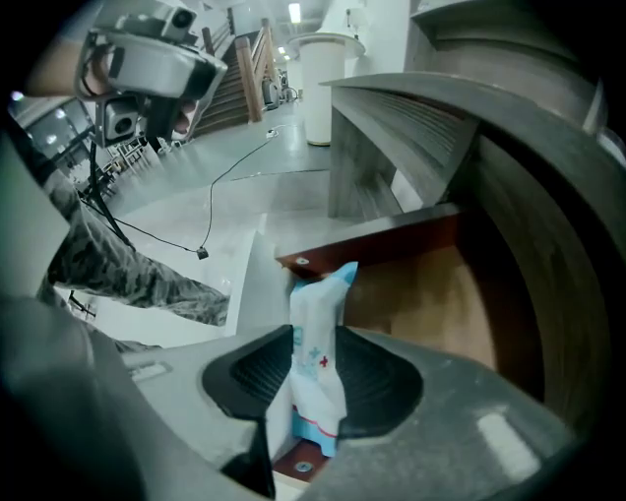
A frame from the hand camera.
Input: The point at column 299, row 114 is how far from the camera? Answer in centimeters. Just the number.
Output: 155.6
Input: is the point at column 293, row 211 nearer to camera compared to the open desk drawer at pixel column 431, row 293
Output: no
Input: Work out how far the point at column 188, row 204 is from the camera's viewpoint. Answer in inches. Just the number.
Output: 33.6
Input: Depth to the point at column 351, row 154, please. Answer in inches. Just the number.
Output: 23.6
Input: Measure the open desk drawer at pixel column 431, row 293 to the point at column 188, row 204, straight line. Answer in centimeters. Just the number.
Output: 129.5
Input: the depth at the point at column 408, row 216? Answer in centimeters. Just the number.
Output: 9.5
